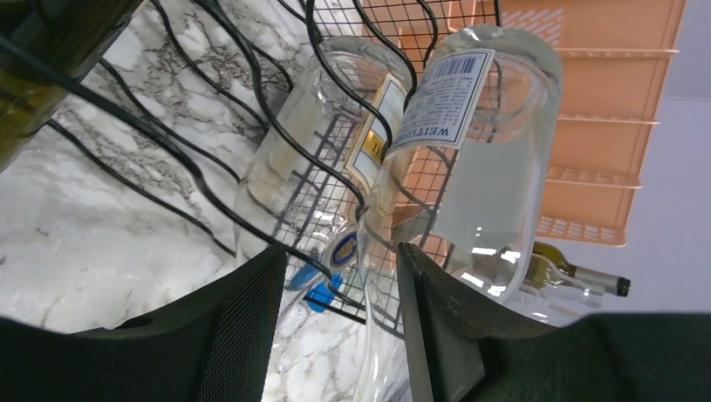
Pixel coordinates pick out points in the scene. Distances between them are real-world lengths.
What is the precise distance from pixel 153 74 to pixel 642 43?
0.57 metres

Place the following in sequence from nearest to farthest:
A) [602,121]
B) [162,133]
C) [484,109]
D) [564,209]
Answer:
[484,109] → [162,133] → [602,121] → [564,209]

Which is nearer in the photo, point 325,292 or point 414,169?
point 414,169

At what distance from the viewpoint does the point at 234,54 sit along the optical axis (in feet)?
0.83

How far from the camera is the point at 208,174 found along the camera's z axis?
253mm

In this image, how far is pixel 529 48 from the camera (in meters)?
0.20

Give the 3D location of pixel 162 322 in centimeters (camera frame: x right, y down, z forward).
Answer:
(-3.8, 2.4, 7.3)

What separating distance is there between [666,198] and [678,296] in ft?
0.63

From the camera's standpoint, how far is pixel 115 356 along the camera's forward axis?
0.04 metres

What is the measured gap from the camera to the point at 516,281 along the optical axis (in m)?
0.18

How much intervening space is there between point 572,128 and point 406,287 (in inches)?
21.13

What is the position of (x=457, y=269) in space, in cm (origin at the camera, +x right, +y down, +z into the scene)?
(4.8, 3.2, 17.6)

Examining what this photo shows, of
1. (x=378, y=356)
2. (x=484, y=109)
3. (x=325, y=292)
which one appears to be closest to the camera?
(x=378, y=356)

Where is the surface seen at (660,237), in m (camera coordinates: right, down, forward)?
(0.614, 0.074, 0.746)

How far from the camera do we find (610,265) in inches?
30.57

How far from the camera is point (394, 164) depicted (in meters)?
0.19

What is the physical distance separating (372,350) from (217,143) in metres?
0.17

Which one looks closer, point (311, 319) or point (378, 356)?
point (378, 356)

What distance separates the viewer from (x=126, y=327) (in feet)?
0.23

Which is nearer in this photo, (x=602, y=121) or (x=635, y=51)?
(x=635, y=51)

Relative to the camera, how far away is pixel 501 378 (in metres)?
0.05

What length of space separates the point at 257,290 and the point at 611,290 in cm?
58.3

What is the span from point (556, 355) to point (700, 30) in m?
0.81
